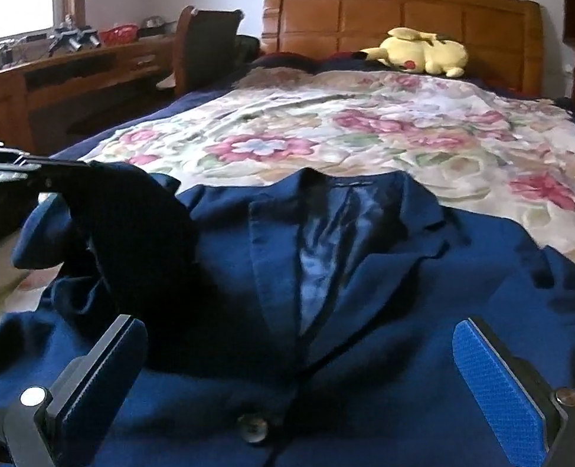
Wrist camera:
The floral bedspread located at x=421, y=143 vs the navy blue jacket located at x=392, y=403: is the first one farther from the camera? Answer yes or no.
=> yes
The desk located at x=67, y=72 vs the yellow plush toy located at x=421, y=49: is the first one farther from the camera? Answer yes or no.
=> no
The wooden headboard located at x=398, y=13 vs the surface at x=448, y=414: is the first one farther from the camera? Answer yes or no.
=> yes
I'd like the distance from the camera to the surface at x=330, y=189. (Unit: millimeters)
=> approx. 459 mm
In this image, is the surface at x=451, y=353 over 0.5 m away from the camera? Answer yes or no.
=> no
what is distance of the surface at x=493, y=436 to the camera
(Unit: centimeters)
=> approx. 16.8 cm
